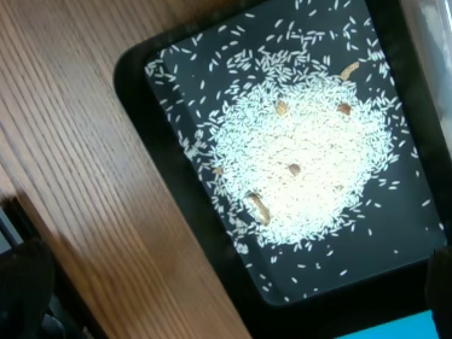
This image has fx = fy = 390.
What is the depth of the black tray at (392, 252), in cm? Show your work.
Actual span ≈ 20.9 cm
Edge pixels: (187, 219), (432, 107)
Span in the image = √((432 − 187)² + (219 − 107)²) = 269 px
Distance = focal length × actual span ÷ span in the image = 390 × 20.9 ÷ 269 = 30.3 cm
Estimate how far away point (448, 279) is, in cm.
8.7
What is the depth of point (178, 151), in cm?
31.3
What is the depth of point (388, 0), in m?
0.263
